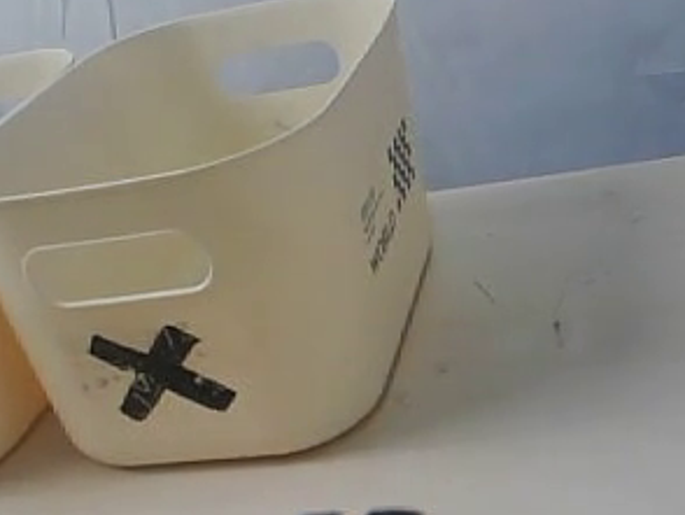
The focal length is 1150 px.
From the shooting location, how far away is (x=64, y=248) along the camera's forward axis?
17.54 inches

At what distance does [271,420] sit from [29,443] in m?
0.148

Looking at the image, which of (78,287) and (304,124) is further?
(78,287)

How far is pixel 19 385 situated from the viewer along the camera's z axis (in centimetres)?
54.8

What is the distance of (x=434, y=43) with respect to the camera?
0.796 meters

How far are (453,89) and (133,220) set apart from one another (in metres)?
0.423

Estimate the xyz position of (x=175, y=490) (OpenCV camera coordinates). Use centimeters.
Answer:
(-7.1, 10.0, 49.0)

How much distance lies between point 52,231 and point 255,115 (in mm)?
242

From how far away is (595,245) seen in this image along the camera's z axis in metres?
0.590

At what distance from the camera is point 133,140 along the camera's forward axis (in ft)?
2.073

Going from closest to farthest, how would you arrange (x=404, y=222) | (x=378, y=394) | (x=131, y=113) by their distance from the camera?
(x=378, y=394) → (x=404, y=222) → (x=131, y=113)

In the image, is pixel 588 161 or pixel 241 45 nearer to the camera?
pixel 241 45

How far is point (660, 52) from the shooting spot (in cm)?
76.3

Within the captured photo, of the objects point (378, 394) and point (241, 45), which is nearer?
point (378, 394)

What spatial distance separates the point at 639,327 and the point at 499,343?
0.063 meters

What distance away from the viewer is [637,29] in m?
0.759

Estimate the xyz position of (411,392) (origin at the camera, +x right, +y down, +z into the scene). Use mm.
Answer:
(31, 61, 514)

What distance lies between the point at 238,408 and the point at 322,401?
3.5 centimetres

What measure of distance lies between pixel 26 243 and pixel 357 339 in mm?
139

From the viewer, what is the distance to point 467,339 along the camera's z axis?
541 millimetres

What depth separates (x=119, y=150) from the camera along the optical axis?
62.2 cm

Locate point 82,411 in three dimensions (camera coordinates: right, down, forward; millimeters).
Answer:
(-112, 66, 493)

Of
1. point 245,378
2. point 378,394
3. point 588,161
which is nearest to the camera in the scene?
point 245,378
